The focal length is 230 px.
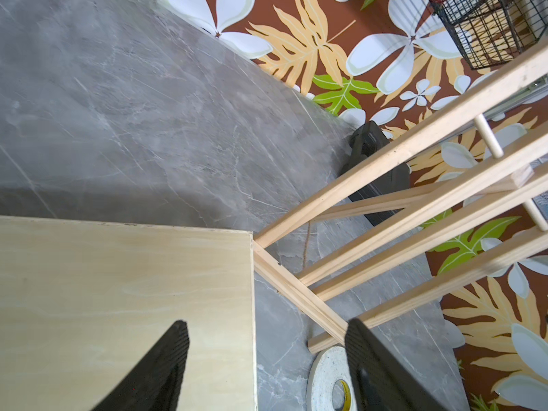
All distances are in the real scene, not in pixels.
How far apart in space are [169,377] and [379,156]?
186 millimetres

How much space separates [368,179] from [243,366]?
0.571 ft

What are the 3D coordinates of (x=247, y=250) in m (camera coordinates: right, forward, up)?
(-0.026, 0.214, -0.039)

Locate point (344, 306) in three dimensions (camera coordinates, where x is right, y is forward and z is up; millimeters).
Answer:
(124, 419, -168)

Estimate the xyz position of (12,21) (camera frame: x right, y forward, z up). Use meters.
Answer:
(-0.287, 0.240, 0.189)

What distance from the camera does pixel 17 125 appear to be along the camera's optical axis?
215 mm

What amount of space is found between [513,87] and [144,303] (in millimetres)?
281

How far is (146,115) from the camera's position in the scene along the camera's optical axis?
300 millimetres

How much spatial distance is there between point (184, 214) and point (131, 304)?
0.143 metres

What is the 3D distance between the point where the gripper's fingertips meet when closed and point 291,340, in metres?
0.267

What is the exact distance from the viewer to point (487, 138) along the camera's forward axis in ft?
0.560

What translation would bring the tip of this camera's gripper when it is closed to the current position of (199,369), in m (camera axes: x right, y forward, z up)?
(-0.052, 0.072, -0.063)

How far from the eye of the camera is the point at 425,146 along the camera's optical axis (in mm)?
178

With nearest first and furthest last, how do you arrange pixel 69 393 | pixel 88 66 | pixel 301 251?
pixel 69 393 → pixel 88 66 → pixel 301 251

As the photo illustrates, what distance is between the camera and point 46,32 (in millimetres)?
258

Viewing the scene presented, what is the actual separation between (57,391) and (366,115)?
0.781 metres

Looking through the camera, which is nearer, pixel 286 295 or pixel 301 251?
pixel 286 295

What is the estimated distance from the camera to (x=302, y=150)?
1.624 feet

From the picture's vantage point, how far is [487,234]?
25.59 inches

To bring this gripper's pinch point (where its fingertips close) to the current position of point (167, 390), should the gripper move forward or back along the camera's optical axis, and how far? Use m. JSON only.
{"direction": "back", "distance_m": 0.018}

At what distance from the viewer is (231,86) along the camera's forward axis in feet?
1.389

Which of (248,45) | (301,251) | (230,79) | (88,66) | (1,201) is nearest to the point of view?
(1,201)

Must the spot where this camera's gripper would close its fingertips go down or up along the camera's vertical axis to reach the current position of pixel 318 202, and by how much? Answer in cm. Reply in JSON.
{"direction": "up", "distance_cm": 5.2}

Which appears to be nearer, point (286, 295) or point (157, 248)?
point (157, 248)

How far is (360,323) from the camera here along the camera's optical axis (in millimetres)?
90

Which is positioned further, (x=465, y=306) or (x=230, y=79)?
(x=465, y=306)

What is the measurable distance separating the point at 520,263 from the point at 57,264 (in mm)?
878
